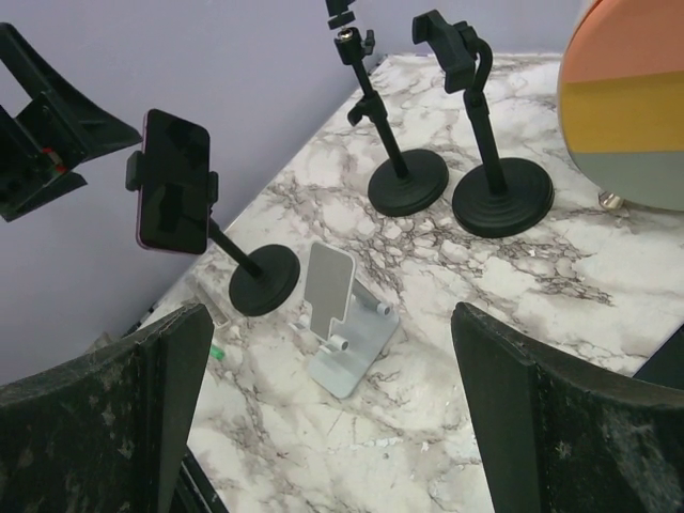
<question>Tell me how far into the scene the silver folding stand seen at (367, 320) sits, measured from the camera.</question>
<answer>18.4 in</answer>
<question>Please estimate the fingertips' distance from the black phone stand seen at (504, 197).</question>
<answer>15.0 in</answer>
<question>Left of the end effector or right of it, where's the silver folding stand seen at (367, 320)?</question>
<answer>Right</answer>
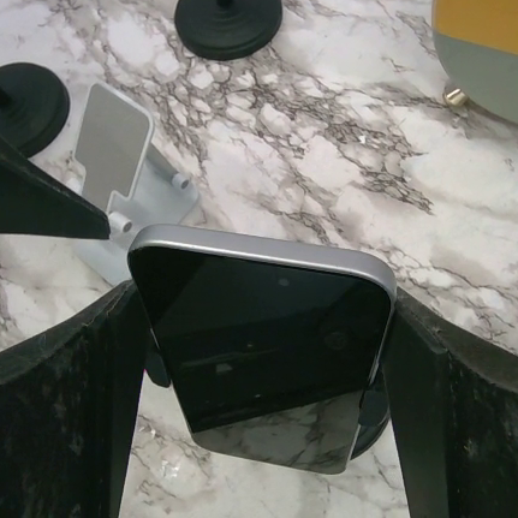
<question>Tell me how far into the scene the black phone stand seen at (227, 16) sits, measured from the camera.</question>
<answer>18.5 in</answer>
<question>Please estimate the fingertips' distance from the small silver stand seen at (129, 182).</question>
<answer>8.6 in</answer>
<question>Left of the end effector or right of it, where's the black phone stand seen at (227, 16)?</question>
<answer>Left</answer>
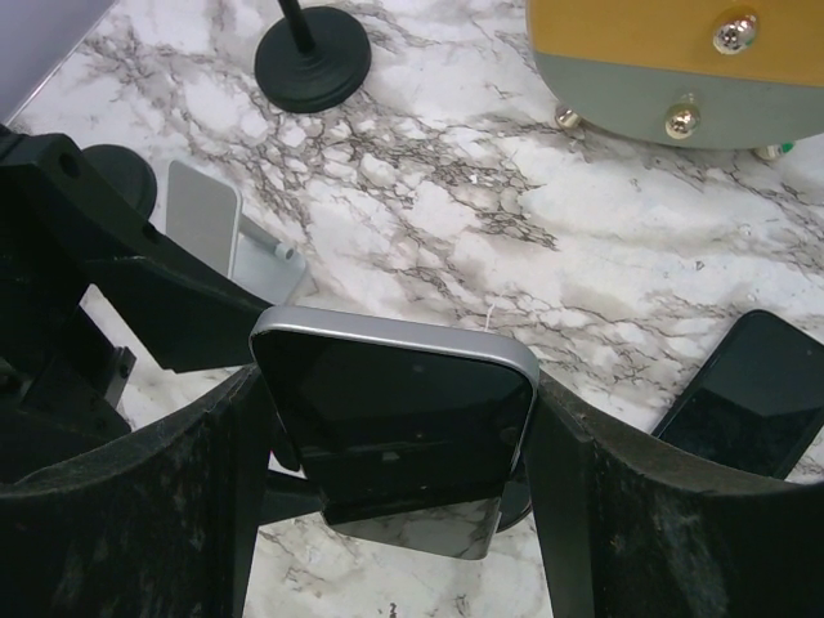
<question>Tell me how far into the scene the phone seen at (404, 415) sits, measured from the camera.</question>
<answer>5.1 in</answer>
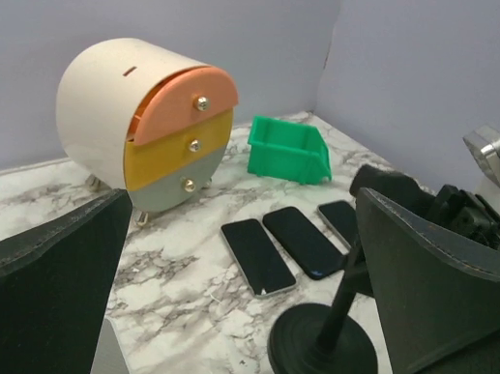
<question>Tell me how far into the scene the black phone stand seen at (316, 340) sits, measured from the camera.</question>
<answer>14.6 in</answer>
